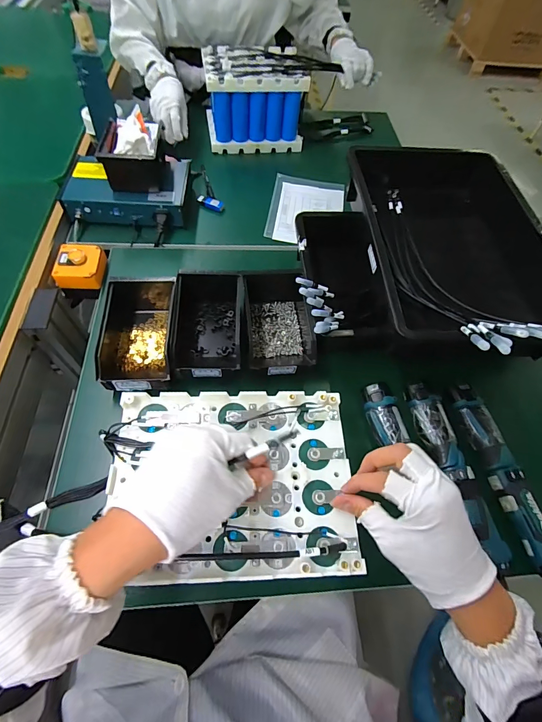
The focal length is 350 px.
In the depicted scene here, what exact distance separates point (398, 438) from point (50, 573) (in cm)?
42.1

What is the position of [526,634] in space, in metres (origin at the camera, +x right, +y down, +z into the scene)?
(0.200, 0.215, 0.273)

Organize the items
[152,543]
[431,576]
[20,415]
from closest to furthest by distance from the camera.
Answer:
[152,543] < [431,576] < [20,415]

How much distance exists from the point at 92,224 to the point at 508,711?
2.855ft

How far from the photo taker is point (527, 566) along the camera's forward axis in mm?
444

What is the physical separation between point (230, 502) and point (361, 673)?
0.370 metres

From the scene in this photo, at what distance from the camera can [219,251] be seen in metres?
0.703

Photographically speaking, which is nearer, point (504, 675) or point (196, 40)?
point (504, 675)

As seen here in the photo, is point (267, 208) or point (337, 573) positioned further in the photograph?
point (267, 208)

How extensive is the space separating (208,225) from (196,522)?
2.113ft

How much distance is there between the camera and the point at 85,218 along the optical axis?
0.687m

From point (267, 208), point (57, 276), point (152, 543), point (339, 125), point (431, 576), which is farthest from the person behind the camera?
point (339, 125)

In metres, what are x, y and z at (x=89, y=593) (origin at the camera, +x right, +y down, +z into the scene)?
(-0.108, 0.139, 0.207)

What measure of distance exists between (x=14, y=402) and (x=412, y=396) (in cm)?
61.0

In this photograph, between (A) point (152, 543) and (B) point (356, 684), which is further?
(B) point (356, 684)

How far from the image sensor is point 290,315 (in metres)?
0.624

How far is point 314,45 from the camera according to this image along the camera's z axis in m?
0.941

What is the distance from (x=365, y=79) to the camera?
0.872 meters

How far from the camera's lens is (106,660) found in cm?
45.5

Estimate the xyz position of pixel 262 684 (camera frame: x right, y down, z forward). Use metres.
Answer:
(-0.010, 0.376, 0.404)

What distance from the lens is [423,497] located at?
0.917 feet

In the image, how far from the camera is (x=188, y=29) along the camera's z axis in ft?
2.711

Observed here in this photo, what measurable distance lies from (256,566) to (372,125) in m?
1.139
